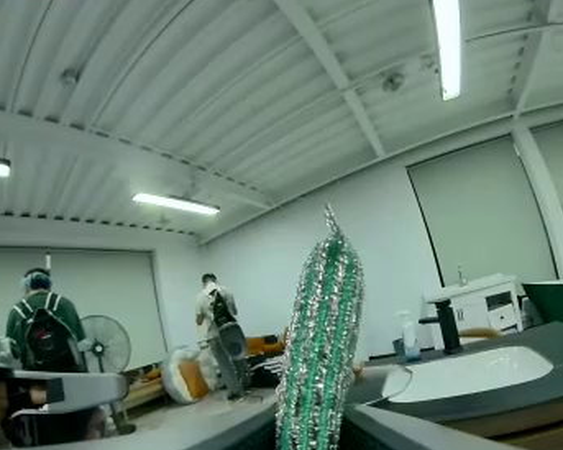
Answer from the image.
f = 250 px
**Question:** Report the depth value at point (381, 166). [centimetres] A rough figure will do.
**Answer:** 347 centimetres

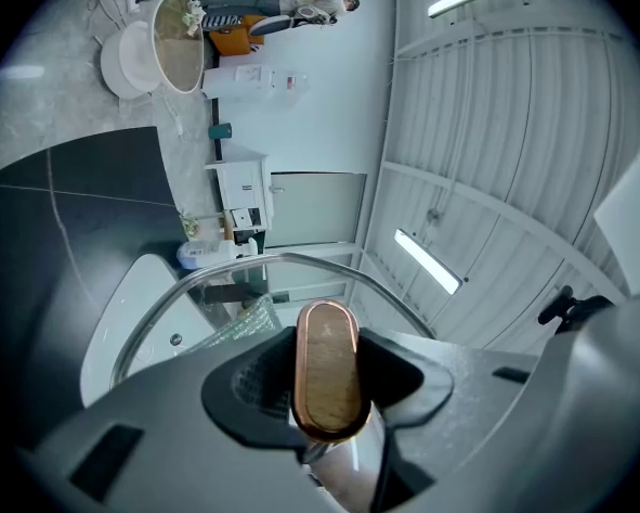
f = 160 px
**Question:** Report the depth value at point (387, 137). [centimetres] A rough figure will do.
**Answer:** 221 centimetres

